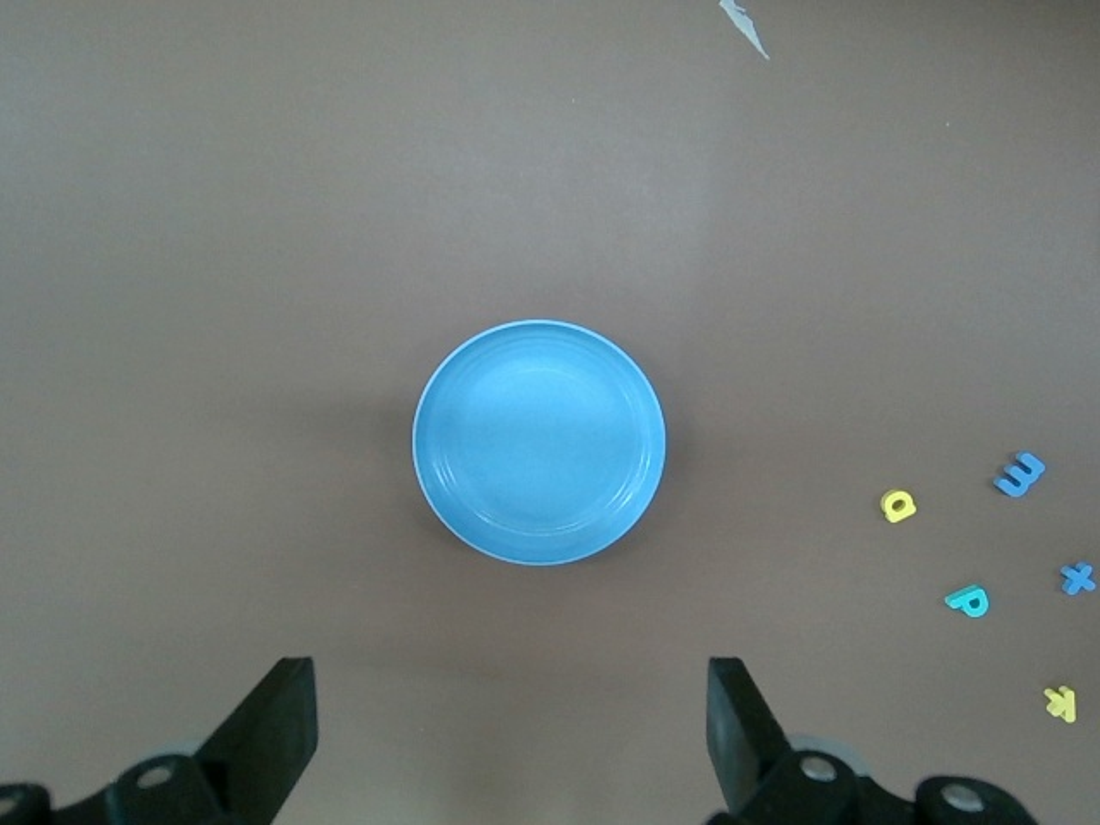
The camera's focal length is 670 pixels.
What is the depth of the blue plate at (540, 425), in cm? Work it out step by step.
Actual size: about 19.7 cm
Opposite edges: (413, 442), (664, 442)
Apparent size = 664 - 413 = 251 px
Depth = focal length * actual size / apparent size = 670 * 19.7 / 251 = 52.6 cm
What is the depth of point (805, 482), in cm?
55.4
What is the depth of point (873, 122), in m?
0.50
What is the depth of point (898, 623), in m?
0.58
